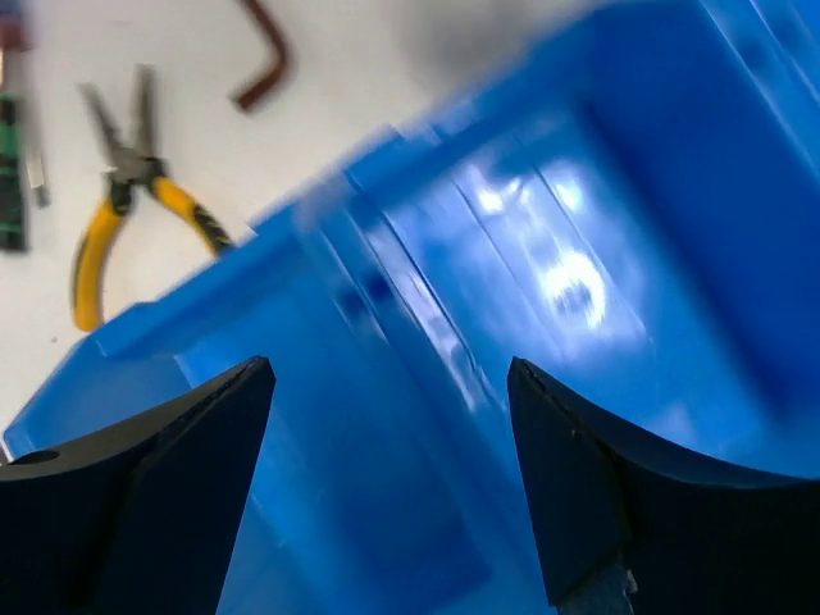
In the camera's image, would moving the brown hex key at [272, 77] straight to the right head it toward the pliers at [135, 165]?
no
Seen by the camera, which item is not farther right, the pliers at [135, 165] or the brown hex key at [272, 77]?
the pliers
